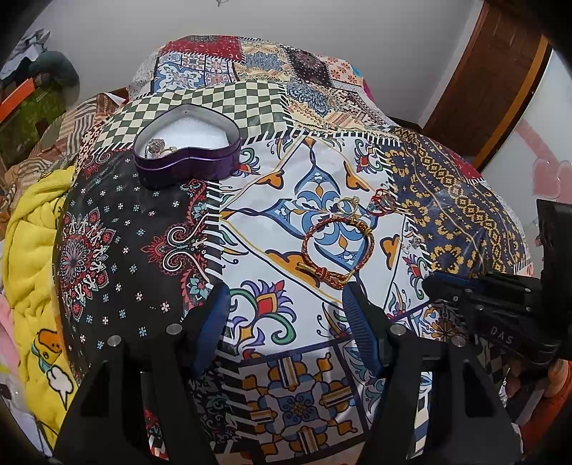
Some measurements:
How far away does the spot at (149, 318) sit from the point where this was shot? -> About 4.1 in
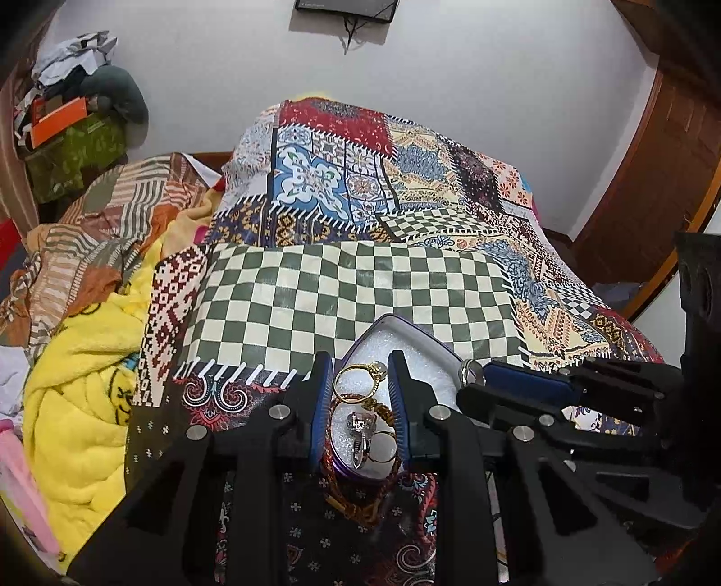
How far away does the spot at (382, 254) sit from the point where this was shot? -> About 8.9 in
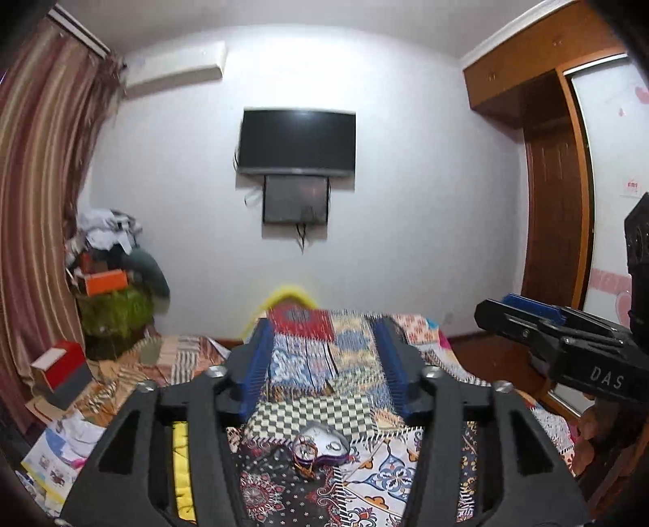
How far away does the spot at (359, 301) sit from the point where this was shot? -> About 66.9 in
